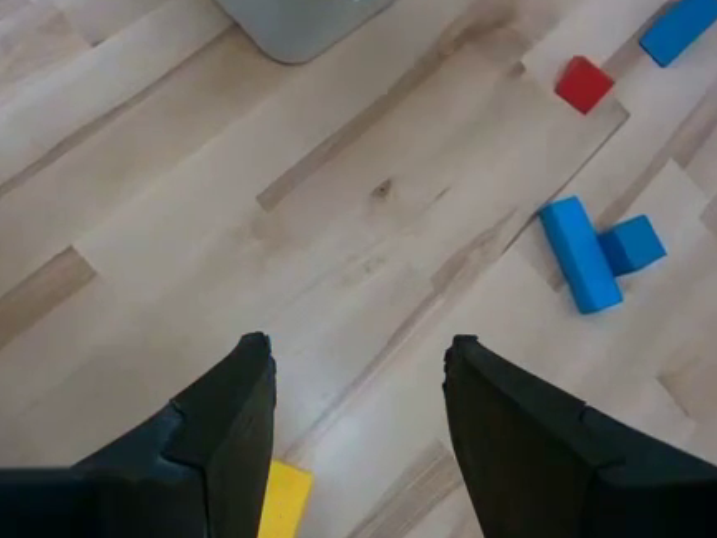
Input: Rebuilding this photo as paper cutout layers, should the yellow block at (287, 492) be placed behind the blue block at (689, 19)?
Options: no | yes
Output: no
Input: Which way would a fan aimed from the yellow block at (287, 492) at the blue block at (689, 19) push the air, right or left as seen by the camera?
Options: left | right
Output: right
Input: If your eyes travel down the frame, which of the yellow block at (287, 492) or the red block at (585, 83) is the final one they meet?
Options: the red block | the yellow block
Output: the yellow block
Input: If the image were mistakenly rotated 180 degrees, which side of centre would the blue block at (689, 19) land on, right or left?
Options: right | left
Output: left
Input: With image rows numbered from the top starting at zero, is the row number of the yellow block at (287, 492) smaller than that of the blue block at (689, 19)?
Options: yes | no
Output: no
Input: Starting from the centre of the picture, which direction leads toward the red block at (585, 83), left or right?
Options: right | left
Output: right
